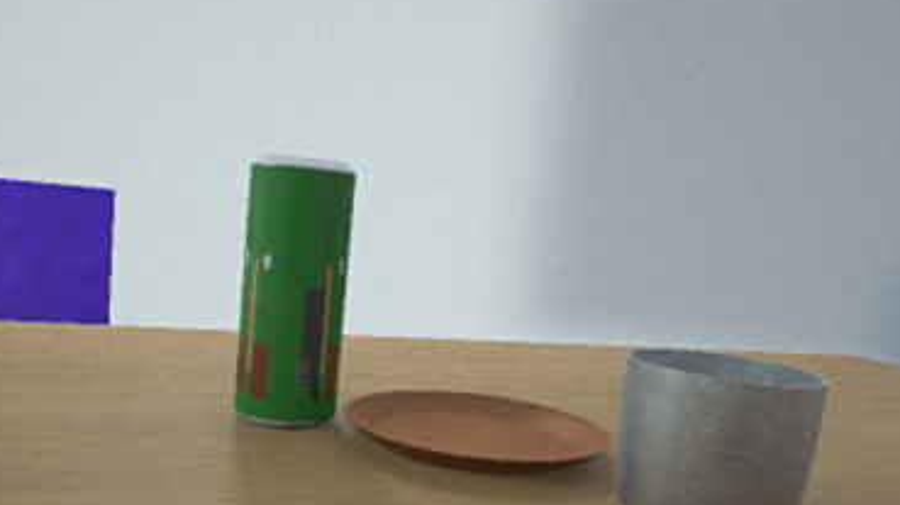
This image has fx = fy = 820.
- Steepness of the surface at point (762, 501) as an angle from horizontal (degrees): 84°
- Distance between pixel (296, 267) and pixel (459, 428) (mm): 123 millimetres
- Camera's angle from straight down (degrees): 88°
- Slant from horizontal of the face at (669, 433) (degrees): 87°
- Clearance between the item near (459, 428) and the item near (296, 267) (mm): 6 millimetres
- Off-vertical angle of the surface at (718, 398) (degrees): 1°
